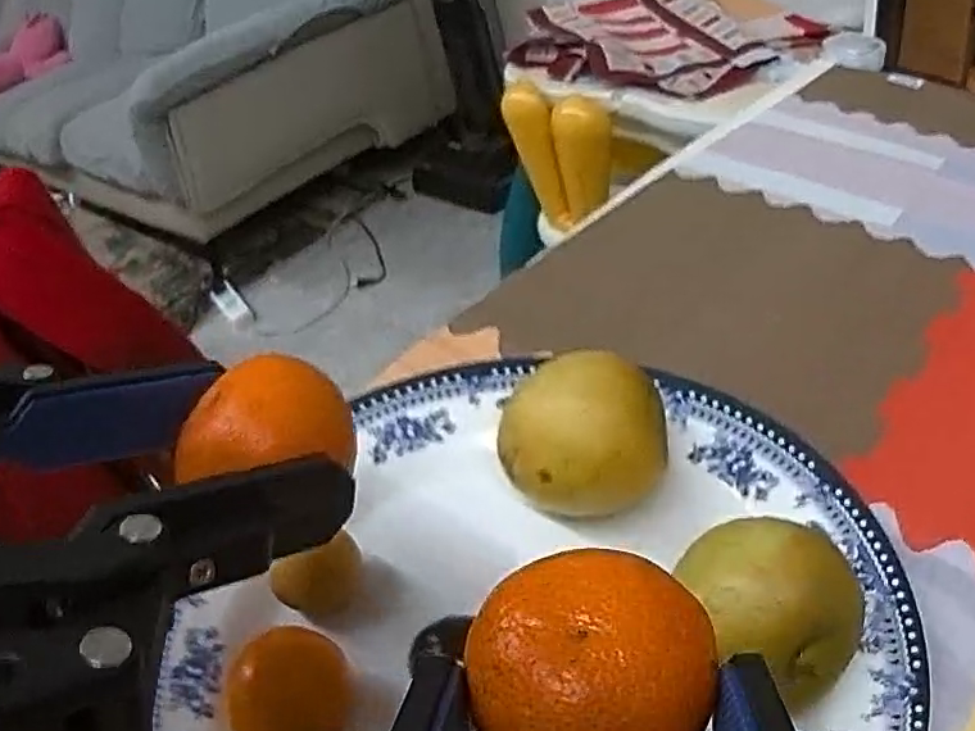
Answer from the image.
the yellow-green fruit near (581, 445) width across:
4.7cm
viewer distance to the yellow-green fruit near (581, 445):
21.3cm
